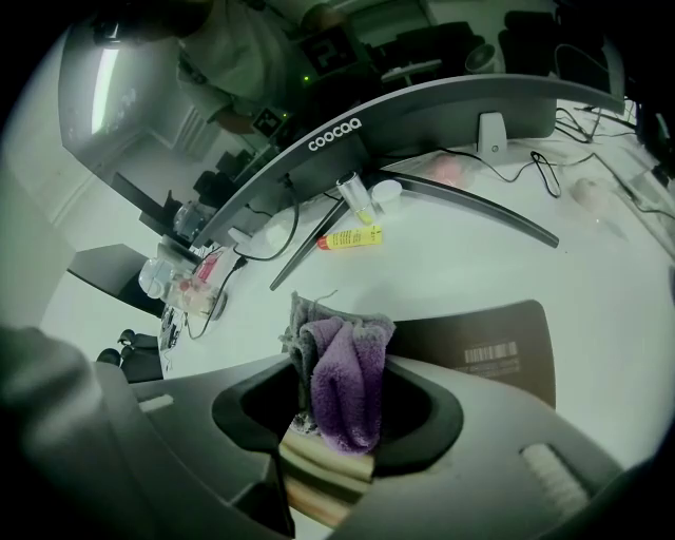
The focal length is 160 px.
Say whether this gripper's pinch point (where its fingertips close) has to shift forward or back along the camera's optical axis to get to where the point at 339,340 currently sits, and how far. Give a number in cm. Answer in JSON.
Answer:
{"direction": "back", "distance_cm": 2.1}

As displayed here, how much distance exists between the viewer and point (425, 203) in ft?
0.525

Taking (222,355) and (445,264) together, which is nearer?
(445,264)

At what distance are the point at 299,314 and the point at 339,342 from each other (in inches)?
1.38

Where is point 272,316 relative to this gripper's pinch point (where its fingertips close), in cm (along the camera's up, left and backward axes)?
(-0.7, 8.1, -10.0)

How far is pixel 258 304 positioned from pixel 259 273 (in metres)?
0.067

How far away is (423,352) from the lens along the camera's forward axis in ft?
0.327

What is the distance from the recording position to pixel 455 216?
134 mm

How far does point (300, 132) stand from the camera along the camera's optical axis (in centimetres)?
9.9

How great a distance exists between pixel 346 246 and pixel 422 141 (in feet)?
0.586

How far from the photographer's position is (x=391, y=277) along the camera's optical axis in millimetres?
143

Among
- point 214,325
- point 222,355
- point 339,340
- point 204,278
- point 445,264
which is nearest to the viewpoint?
point 339,340

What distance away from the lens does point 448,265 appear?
11.9cm

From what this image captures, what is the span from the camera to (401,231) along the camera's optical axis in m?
0.161

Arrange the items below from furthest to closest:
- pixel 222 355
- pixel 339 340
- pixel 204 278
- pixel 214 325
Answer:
pixel 204 278 → pixel 214 325 → pixel 222 355 → pixel 339 340

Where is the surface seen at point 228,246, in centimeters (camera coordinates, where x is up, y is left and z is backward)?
(8.7, 35.1, -45.4)

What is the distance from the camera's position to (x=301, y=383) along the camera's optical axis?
0.296ft

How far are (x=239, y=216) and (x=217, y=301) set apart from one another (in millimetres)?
195

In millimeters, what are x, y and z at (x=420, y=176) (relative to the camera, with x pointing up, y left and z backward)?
(118, -102, -165)

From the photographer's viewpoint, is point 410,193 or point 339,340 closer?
point 339,340

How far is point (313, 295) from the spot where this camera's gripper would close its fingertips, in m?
0.084

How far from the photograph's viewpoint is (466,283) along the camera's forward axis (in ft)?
0.345

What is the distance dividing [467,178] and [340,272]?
189 mm

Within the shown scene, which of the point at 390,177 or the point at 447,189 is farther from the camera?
the point at 390,177

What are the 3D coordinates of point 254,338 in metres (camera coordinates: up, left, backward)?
(-0.094, 0.119, -0.207)

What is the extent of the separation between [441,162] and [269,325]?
0.303m

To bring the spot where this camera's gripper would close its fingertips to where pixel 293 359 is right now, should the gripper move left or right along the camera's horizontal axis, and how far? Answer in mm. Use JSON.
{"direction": "left", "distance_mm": 18}
